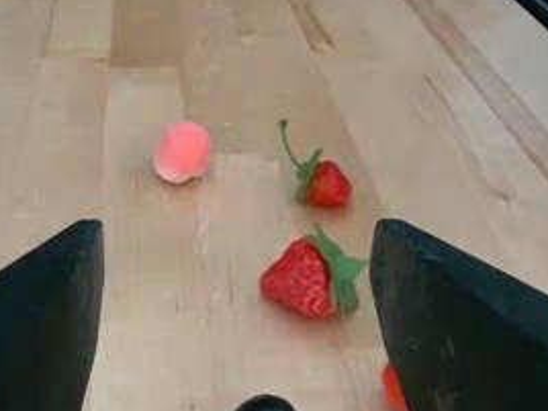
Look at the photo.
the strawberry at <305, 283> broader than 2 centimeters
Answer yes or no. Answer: yes
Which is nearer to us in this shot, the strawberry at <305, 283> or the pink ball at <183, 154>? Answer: strawberry
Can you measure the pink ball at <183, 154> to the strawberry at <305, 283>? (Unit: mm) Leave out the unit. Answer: 101
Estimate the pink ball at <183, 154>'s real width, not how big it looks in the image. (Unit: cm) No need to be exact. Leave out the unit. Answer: 3
